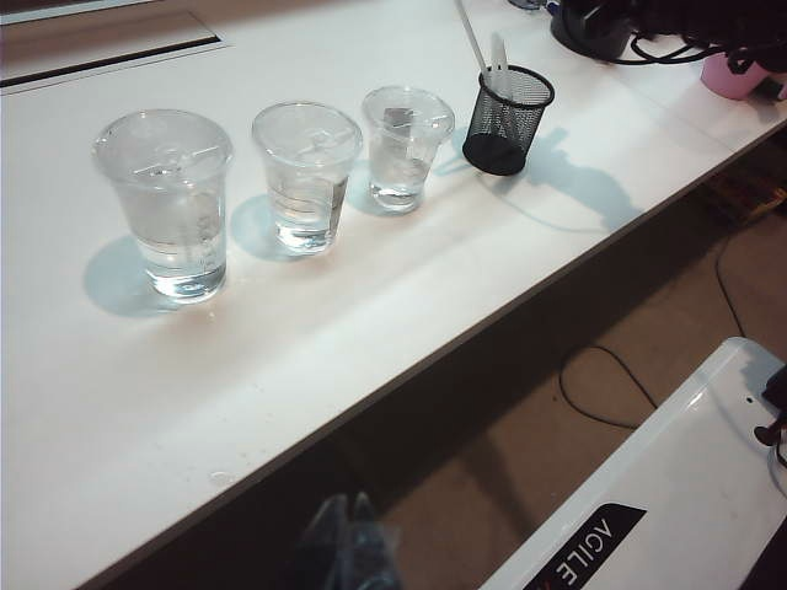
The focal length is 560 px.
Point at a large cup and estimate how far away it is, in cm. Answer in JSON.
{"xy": [165, 159], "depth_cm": 41.1}
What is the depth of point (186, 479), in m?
0.411
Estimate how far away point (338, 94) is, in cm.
76.3
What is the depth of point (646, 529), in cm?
45.0
